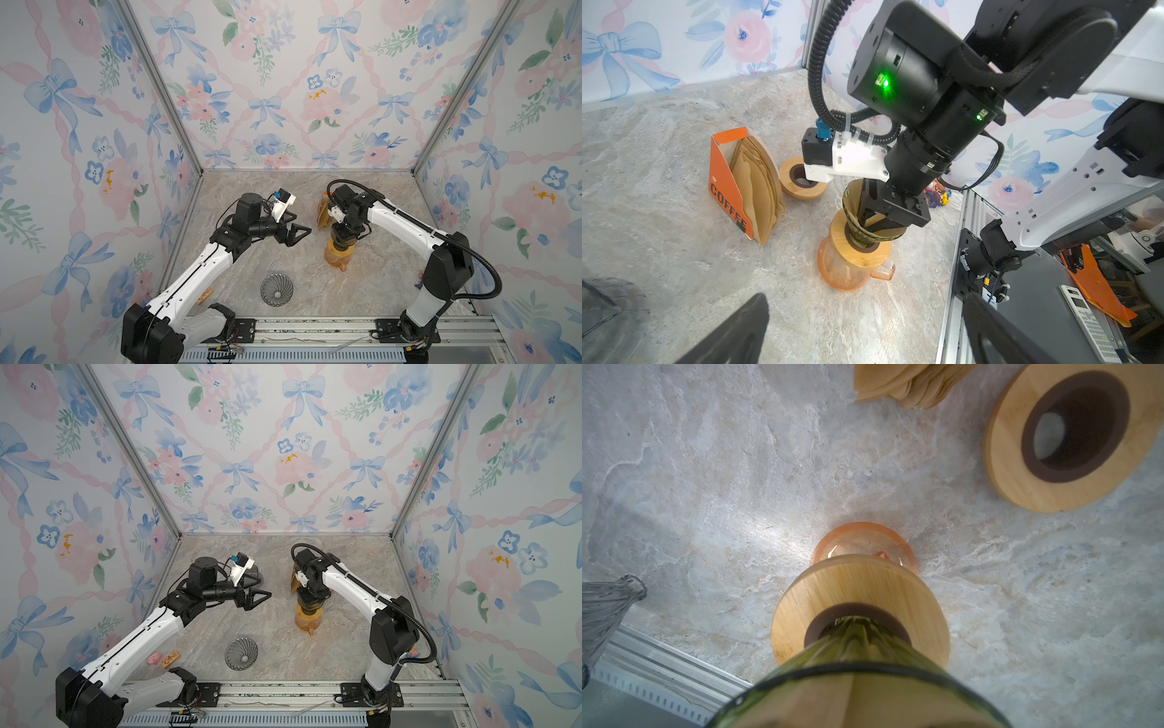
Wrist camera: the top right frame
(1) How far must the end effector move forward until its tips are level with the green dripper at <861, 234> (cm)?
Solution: 15 cm from the fingertips.
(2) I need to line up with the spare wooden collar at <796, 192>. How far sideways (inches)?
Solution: Looks like 5 in left.
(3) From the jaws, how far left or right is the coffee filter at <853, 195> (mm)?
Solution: 16 mm left, approximately.
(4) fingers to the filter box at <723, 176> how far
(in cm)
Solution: 30 cm, roughly.
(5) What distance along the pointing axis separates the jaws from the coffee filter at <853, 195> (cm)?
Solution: About 18 cm.
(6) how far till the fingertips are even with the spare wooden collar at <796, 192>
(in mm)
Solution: Close to 289 mm.
